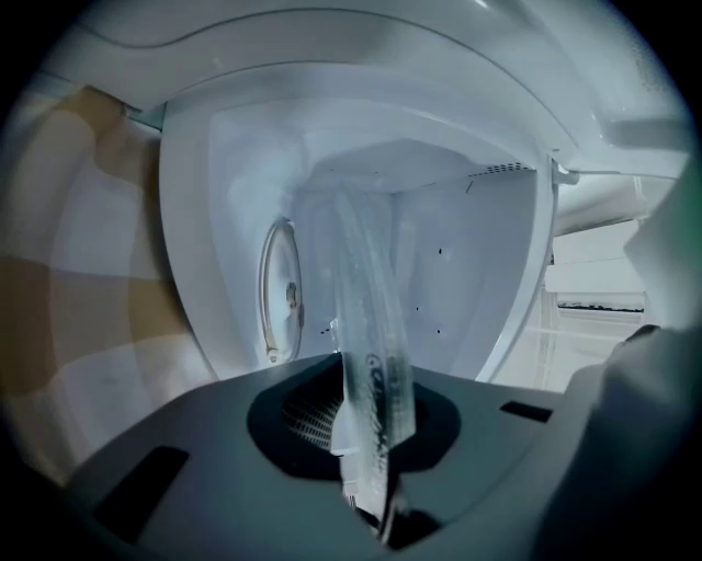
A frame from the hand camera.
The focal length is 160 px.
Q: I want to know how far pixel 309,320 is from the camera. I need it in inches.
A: 12.6
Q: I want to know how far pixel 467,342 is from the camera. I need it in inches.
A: 5.7
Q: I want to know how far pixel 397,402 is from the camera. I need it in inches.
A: 2.5
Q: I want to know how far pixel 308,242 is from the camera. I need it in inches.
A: 11.4
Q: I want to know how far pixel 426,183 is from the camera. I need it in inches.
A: 7.1
